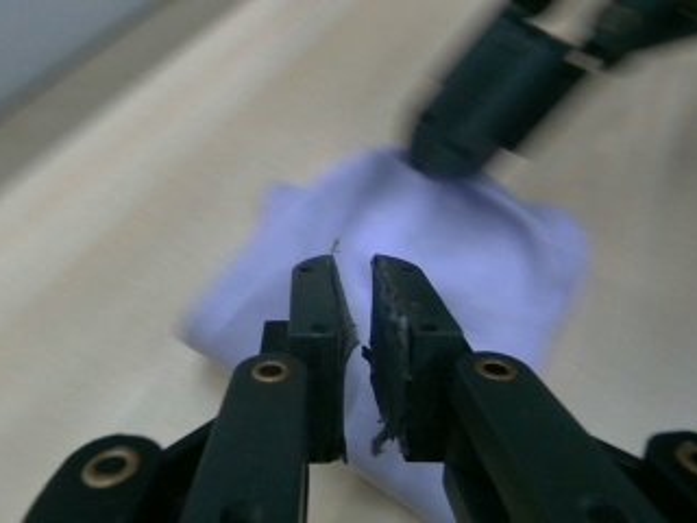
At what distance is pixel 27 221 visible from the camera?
15.0 centimetres

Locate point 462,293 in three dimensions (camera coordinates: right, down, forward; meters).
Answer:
(0.030, 0.008, 0.129)

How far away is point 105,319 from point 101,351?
1.0cm

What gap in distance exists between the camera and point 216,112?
7.17 inches

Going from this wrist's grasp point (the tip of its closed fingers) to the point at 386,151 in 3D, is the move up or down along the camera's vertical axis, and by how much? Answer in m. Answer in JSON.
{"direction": "up", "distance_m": 0.038}

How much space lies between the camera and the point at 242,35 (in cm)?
20.6

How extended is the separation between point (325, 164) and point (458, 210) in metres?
0.059

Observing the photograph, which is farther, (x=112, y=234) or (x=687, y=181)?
(x=687, y=181)

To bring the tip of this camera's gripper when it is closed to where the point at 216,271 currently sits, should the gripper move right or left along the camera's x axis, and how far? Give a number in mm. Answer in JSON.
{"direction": "left", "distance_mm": 44}

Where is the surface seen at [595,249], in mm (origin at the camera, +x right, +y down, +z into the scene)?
(83, -4, 165)

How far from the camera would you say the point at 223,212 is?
15.9 centimetres

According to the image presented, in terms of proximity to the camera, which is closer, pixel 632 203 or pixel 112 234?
pixel 112 234

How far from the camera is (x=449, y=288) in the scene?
128 millimetres

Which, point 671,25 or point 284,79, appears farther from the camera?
point 284,79

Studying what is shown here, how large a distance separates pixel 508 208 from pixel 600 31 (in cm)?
4.9

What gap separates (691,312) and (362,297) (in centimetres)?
11.2

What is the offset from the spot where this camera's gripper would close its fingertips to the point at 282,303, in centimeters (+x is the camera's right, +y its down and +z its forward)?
(-1.8, 0.3, 0.1)

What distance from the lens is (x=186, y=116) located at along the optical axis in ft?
0.588

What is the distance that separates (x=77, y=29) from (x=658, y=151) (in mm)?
233

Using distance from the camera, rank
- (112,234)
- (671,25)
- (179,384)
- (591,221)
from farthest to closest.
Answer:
(591,221) → (112,234) → (179,384) → (671,25)

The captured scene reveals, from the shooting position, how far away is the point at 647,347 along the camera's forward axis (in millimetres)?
149

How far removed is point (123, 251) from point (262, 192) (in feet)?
0.165

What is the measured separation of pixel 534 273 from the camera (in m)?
0.136

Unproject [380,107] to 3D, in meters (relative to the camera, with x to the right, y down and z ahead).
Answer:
(0.012, -0.062, 0.191)

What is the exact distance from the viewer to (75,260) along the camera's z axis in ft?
0.475

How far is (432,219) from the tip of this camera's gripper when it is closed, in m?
0.034

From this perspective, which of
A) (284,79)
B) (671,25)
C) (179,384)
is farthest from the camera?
(284,79)
